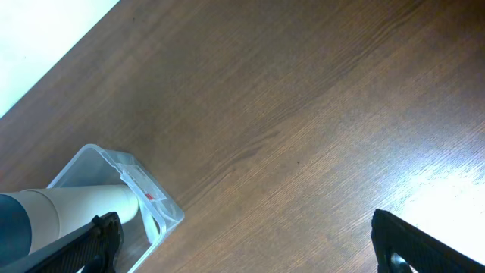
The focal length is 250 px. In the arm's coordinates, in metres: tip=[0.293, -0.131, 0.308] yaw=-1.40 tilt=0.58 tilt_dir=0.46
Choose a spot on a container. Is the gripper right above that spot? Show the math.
Container: pixel (100, 166)
Going straight down, the gripper lands at: (276, 180)
Offset right in the picture: about -0.302 m
Offset up in the picture: about 0.022 m
Picture right, in the arm's axes = (cos(yaw), sin(yaw)) = (cos(-1.40), sin(-1.40)) = (0.170, -0.985)
Picture up, in the arm's axes = (-sin(yaw), cos(yaw)) = (0.985, 0.170)
Move = offset right * picture right + offset up * picture up = -0.302 * (0.170, -0.985) + 0.022 * (0.985, 0.170) = (-0.030, 0.301) m
Target = tip + move = (0.293, -0.131) + (-0.030, 0.301) = (0.263, 0.170) m
Length of the move = sqrt((-0.030)^2 + 0.301^2) = 0.302 m
Lined up (within 0.02 m)? 0.302 >= 0.02, so no
